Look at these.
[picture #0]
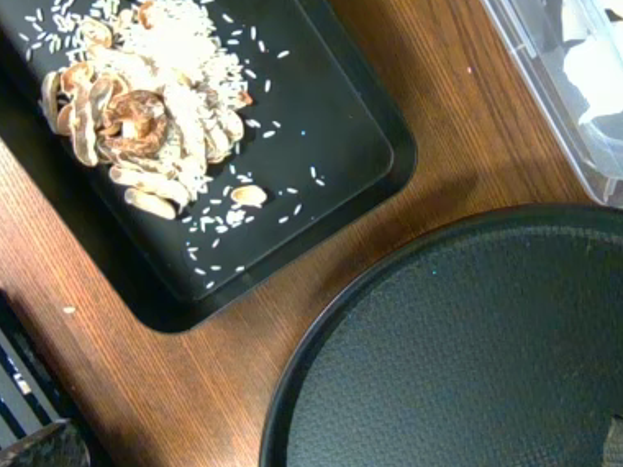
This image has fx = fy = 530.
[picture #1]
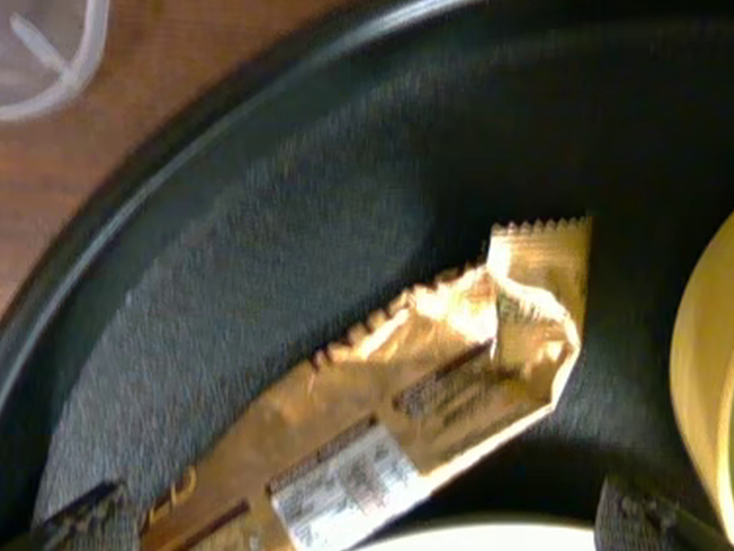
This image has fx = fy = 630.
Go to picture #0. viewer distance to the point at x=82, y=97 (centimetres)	32.7
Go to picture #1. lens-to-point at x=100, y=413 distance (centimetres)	16.0
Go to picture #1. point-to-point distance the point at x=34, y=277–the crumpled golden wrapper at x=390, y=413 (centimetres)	8.5
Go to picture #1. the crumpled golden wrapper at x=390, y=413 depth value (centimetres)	14.3
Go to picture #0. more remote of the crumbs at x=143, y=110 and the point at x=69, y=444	crumbs at x=143, y=110
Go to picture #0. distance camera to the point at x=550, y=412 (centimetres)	33.7
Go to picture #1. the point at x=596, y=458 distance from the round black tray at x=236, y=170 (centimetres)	11.5
